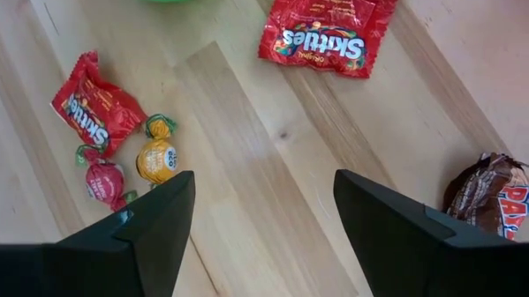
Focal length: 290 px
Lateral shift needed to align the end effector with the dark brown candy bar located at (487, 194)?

13.4 centimetres to the right

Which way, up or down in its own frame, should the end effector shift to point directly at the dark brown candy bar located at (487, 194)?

down

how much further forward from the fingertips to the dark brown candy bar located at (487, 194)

~5.2 centimetres

